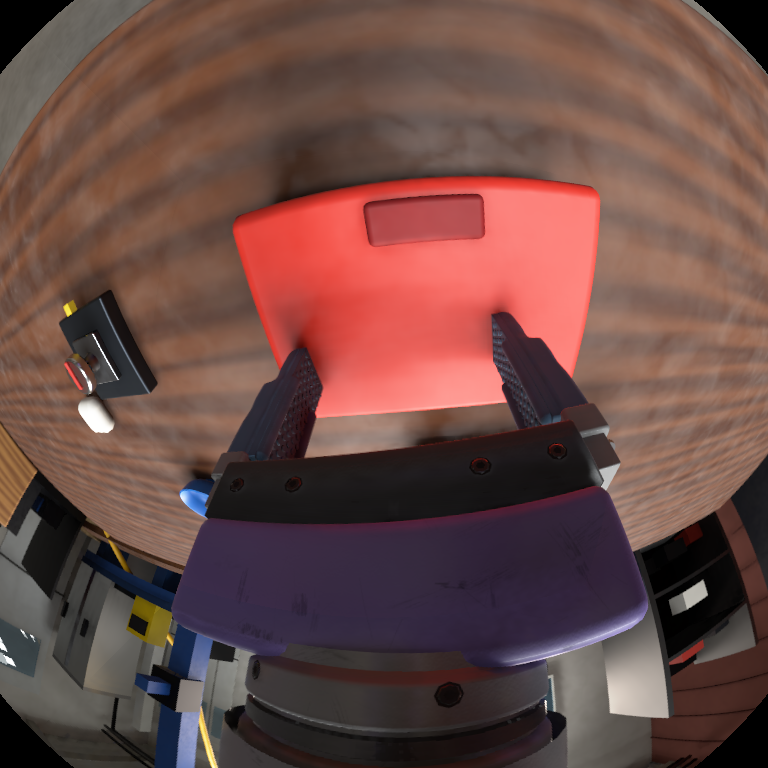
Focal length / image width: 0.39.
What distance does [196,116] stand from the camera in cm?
10.7

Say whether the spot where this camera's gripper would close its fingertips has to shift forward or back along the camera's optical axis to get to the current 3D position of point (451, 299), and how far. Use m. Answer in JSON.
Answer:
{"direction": "back", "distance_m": 0.019}

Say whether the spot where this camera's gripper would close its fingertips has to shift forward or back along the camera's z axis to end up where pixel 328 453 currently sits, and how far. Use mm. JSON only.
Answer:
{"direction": "forward", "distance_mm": 140}

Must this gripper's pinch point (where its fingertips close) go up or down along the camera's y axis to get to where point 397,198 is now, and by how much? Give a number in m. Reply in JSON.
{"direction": "up", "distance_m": 0.058}

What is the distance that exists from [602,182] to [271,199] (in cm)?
21.4

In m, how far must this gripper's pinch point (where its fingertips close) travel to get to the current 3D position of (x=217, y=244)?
0.15

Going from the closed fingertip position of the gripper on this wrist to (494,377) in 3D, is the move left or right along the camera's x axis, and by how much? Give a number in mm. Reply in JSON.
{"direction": "right", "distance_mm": 54}

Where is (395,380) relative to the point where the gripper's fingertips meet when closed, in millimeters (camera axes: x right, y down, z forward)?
(-3, 14, 12)

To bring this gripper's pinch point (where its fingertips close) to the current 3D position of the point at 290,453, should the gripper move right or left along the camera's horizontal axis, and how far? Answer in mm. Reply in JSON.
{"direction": "left", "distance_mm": 48}

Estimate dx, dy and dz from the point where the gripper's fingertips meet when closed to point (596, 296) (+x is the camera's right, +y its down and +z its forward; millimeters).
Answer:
(150, -49, 24)

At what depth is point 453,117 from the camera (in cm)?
11.6

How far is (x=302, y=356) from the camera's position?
0.477 ft

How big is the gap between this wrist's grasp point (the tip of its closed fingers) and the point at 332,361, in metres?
0.04

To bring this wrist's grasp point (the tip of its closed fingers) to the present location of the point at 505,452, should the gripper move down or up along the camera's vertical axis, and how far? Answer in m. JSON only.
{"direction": "down", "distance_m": 0.031}

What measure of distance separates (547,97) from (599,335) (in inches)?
7.14

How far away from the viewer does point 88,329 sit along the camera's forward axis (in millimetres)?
183

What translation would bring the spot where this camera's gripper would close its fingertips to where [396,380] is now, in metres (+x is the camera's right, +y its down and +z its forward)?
(-0.002, 0.014, 0.012)

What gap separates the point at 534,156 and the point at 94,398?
504mm

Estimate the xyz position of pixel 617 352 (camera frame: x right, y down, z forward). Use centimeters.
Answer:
(20.5, -2.8, 20.4)

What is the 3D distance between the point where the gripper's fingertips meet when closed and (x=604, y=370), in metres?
0.20
